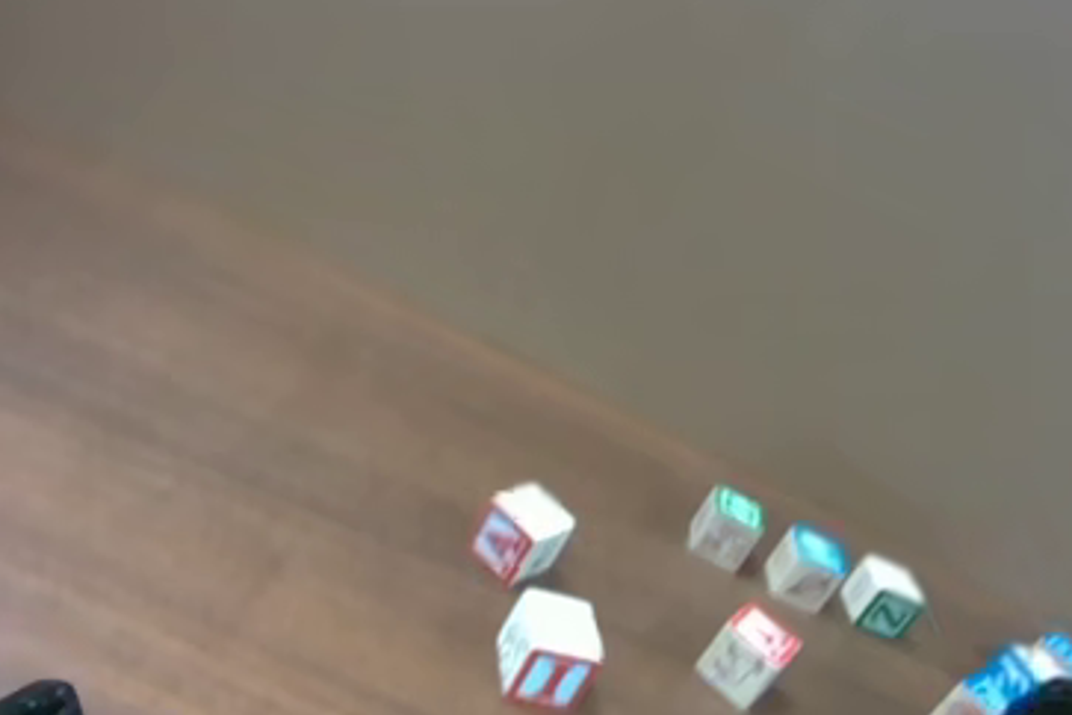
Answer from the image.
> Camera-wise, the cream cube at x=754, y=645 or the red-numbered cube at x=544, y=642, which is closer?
the red-numbered cube
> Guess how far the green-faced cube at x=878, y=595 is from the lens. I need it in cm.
~53.1 cm
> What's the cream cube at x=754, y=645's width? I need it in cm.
~4.0 cm
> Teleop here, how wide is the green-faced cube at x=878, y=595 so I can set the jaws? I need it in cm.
~4.3 cm
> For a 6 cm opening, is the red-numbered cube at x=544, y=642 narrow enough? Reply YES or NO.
YES
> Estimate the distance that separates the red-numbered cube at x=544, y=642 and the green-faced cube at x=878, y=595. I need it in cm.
~25.1 cm
